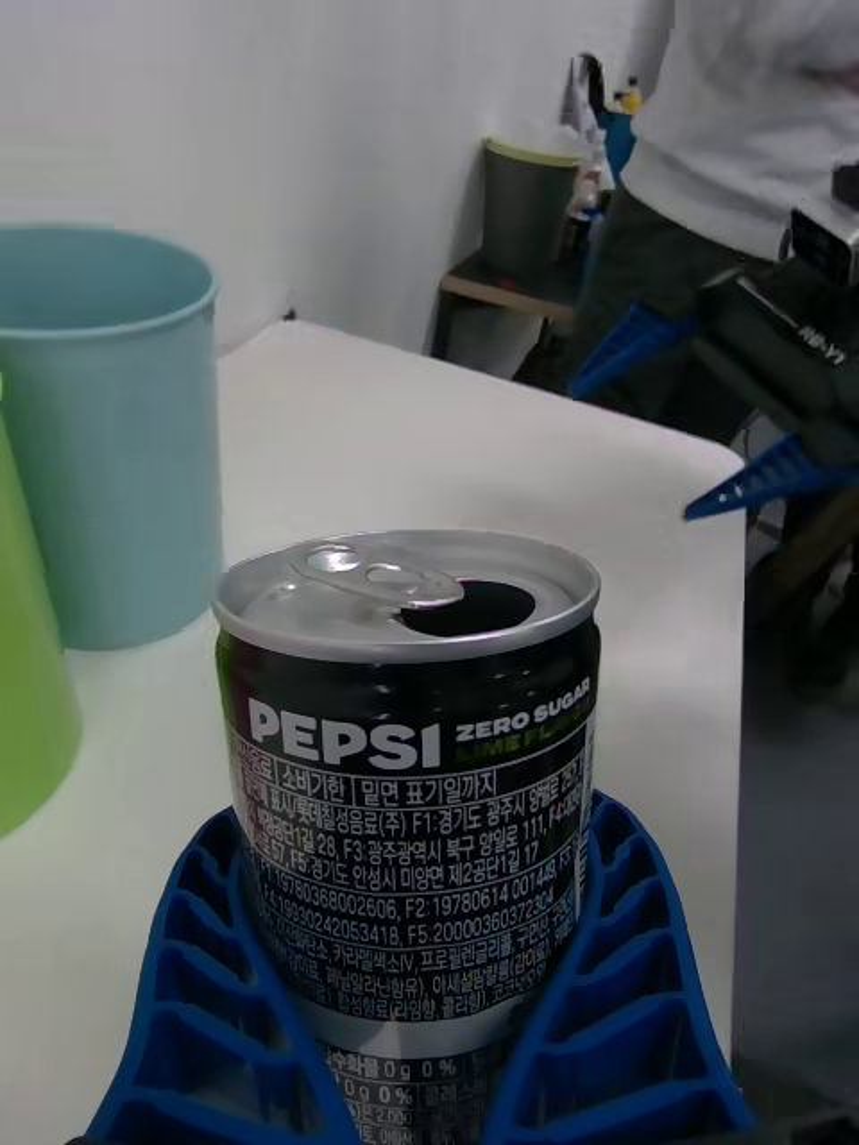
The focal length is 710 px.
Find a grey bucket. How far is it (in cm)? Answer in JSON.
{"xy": [527, 204], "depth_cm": 145.1}
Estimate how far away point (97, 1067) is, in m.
0.30
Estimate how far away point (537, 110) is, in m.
1.70
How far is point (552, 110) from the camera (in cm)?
182.5
